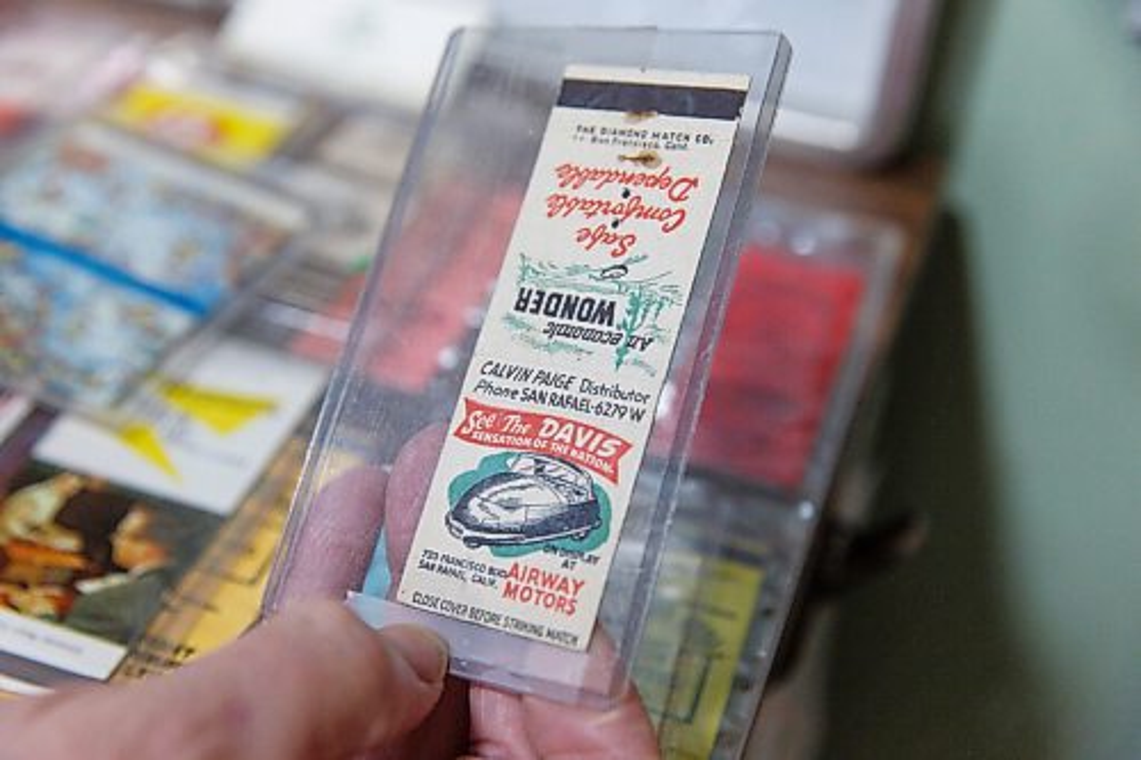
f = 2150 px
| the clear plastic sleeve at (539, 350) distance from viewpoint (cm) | 41.2 |
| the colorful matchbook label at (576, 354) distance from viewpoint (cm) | 40.7 |
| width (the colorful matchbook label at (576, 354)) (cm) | 3.6 |
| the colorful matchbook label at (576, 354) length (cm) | 11.0 |
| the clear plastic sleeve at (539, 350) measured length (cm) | 12.8 |
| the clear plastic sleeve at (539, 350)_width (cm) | 6.7 |
